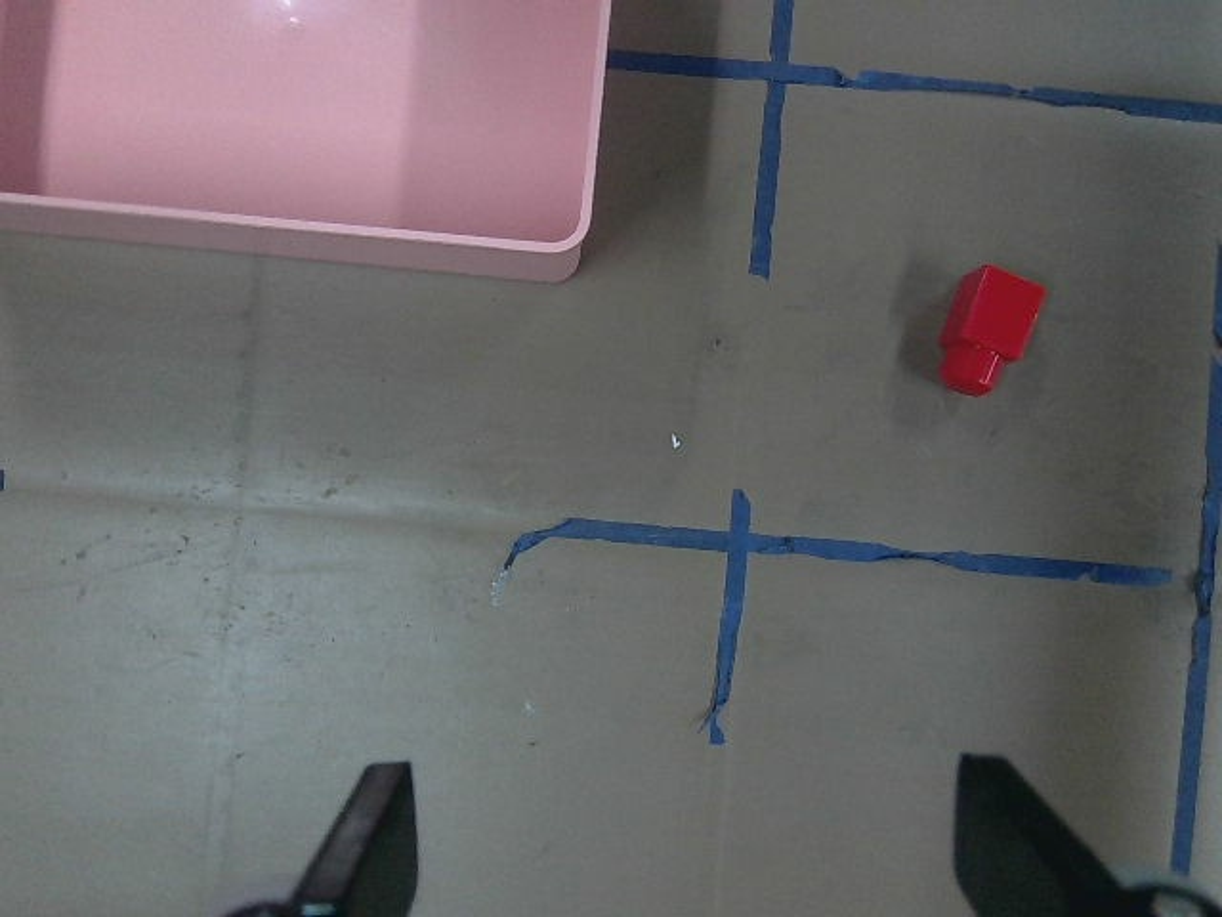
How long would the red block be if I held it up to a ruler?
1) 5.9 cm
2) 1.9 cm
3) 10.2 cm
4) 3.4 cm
1

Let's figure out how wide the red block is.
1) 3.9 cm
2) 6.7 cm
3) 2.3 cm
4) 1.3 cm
1

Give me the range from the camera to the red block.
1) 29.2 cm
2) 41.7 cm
2

